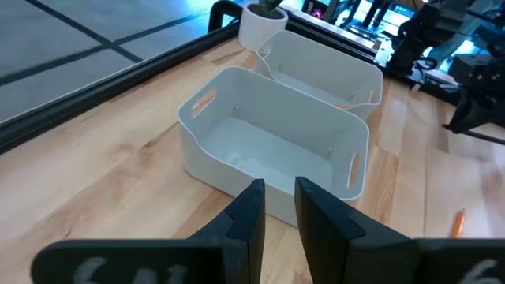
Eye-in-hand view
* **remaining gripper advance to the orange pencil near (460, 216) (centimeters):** 20
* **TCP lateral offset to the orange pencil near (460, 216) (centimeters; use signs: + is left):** -27
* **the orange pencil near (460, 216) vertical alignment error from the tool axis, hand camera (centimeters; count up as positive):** -16
